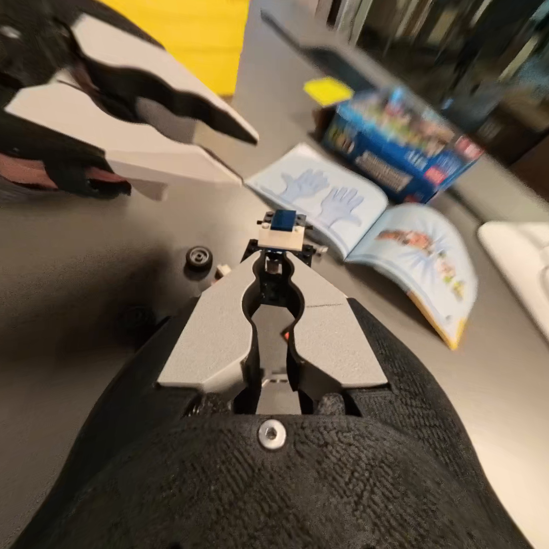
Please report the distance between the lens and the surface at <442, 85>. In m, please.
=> 2.721 m from the camera.
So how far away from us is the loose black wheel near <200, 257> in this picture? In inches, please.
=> About 7.4 in from the camera.
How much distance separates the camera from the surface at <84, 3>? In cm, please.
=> Roughly 11.9 cm.
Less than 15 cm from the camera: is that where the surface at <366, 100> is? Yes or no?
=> No
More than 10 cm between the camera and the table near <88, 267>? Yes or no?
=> Yes
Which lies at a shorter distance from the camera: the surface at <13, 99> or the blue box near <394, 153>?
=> It's the surface at <13, 99>.
